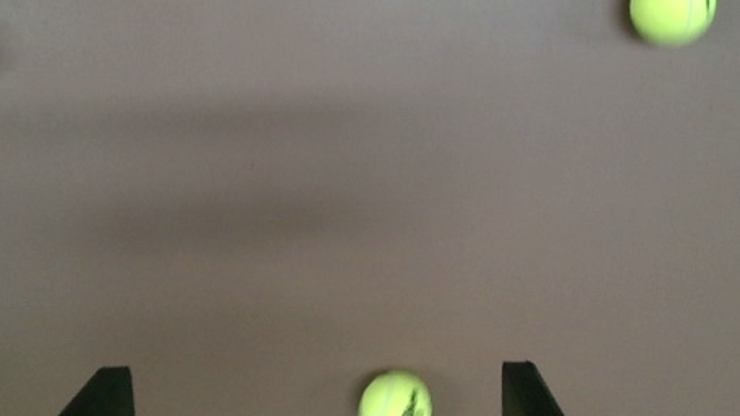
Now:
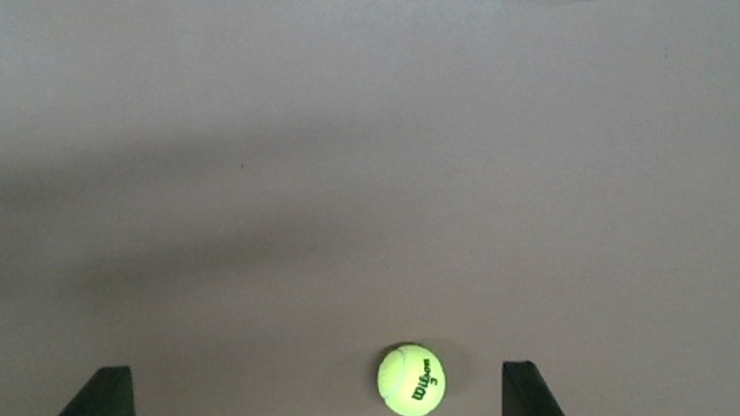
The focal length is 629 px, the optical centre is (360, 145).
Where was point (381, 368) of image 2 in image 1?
[366, 392]
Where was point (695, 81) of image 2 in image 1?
[737, 142]
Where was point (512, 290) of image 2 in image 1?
[513, 331]
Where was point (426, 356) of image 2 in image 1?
[415, 386]
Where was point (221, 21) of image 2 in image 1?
[251, 14]
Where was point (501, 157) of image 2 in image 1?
[521, 193]
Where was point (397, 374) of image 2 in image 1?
[382, 401]
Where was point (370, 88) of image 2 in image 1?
[395, 103]
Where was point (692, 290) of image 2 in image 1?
[701, 358]
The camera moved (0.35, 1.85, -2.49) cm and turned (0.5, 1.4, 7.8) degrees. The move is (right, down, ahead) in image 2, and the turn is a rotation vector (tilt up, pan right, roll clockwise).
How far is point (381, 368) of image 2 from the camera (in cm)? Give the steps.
Match in image 1: (366, 392)
Lens distortion: small
Without the rotation = (366, 392) rotated by (-0.5, -1.4, -7.8) degrees = (385, 396)
Parallax in y = 396 − 368 = 28 px
Pixels from centre = 396 − 145 = 251 px
Depth = (focal length × move down − pixels from centre × move ahead) ÷ parallax = (629 × 1.85 − 251 × (-2.49)) ÷ 28 = (1163.65 − (-624.99)) ÷ 28 = 1788.64 ÷ 28 = 63.9 cm
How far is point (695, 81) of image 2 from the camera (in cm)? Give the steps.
Match in image 1: (737, 142)
Lens distortion: small
Without the rotation = (737, 142) rotated by (-0.5, -1.4, -7.8) degrees = (713, 98)
Parallax in x = 713 − 695 = 18 px
Pixels from centre = 713 − 360 = 353 px
Depth = (focal length × move right − pixels from centre × move ahead) ÷ parallax = (629 × 0.35 − 353 × (-2.49)) ÷ 18 = (220.15 − (-878.97)) ÷ 18 = 1099.12 ÷ 18 = 61.1 cm
